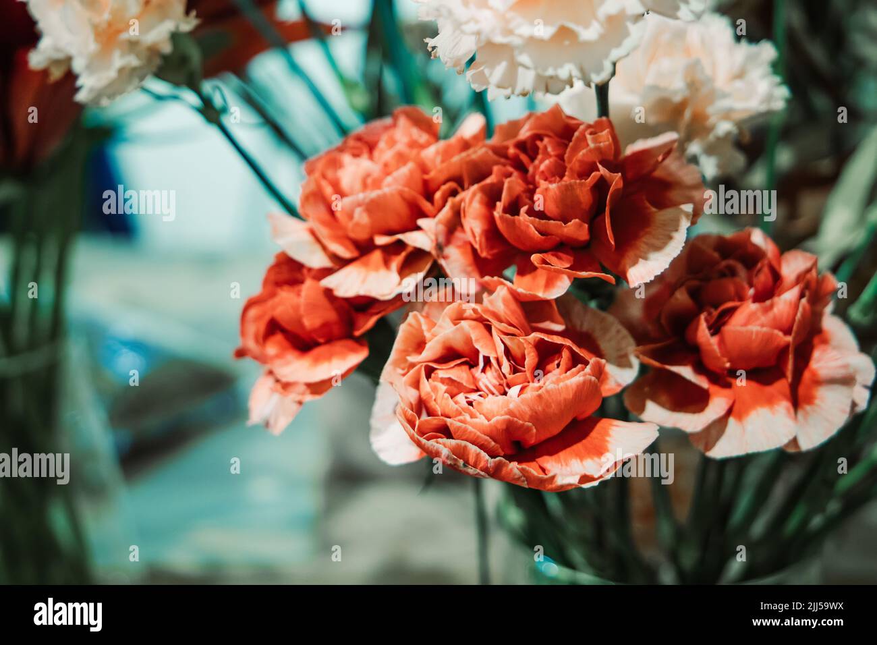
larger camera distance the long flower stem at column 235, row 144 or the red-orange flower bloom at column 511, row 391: The long flower stem
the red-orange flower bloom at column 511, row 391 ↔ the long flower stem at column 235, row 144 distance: 11.5 cm
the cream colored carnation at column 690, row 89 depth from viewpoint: 32.3 cm
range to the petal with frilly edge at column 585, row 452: 28.6 cm
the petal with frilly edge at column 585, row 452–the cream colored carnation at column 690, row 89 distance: 10.9 cm
